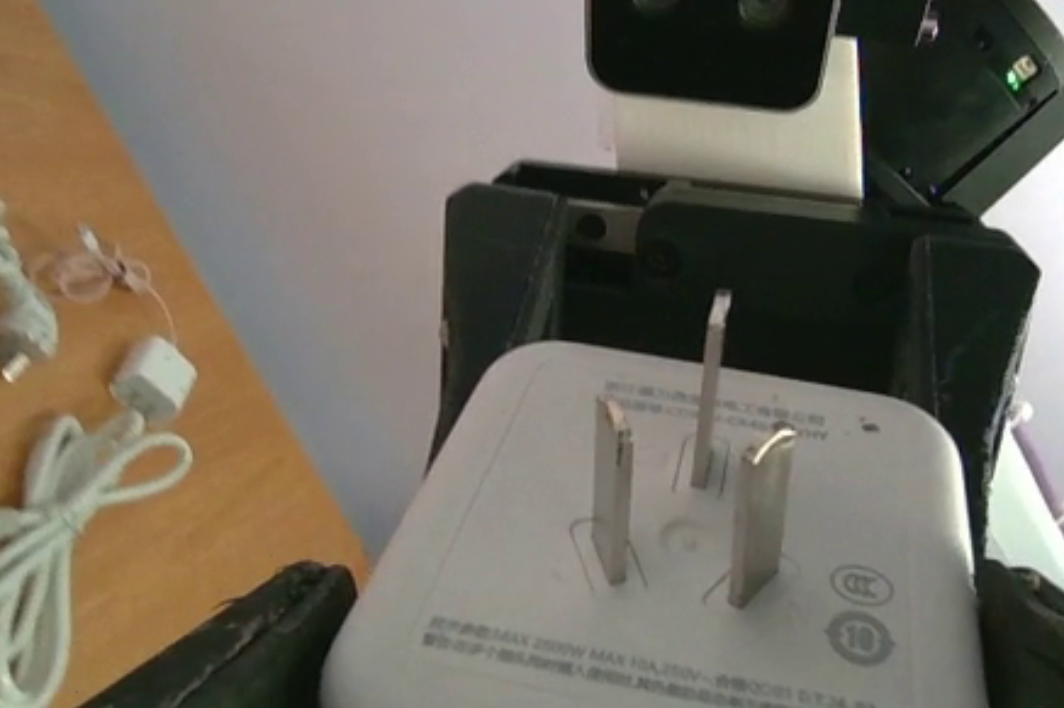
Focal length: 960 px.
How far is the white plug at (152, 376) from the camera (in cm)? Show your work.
Actual size ≈ 4.5 cm
Opposite edges: (125, 358), (185, 399)
Size in the image = √((185 − 125)² + (399 − 358)²) = 73 px
Distance = focal length × actual size ÷ size in the image = 960 × 4.5 ÷ 73 = 59.2 cm
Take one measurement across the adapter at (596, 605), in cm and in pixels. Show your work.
Actual size ≈ 5.4 cm
Opposite edges: (359, 605), (972, 605)
Size in the image = 972 − 359 = 613 px
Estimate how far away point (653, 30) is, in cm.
15.8
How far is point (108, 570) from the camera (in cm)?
52.7
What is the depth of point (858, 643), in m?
0.081
